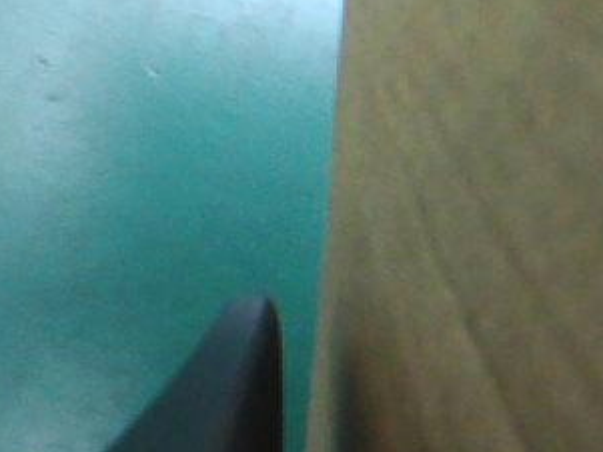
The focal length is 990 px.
camera range to the spot at pixel [519, 311]: 6.8 cm
measured depth of the teal-green cover seen at [25, 73]: 27.6 cm
distance from camera to the spot at pixel [263, 239]: 29.5 cm
distance from camera to the spot at pixel [219, 291]: 29.2 cm
depth at the spot at pixel [99, 391]: 28.3 cm
depth to the spot at pixel [39, 193]: 27.8 cm
